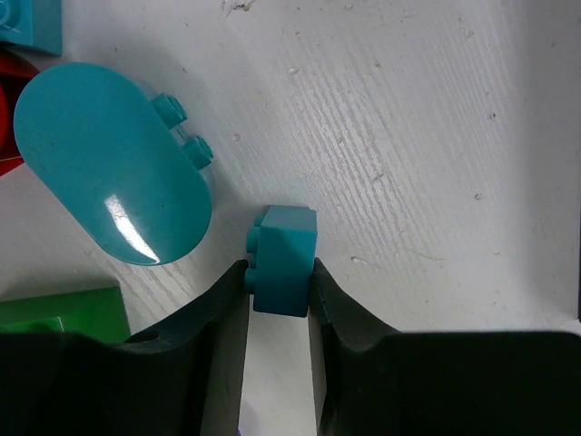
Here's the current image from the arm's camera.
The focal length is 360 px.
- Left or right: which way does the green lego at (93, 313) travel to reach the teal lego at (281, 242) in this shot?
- right
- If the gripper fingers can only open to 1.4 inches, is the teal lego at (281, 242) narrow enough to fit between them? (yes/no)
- yes
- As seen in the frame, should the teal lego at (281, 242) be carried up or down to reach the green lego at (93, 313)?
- down
